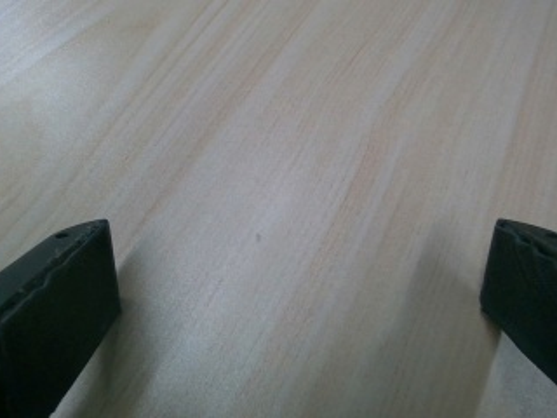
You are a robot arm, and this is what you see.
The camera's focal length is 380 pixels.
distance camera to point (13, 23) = 14.0 cm
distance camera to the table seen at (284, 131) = 12.2 cm
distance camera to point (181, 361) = 9.0 cm
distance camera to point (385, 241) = 10.6 cm
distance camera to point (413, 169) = 11.7 cm
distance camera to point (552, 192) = 11.6 cm
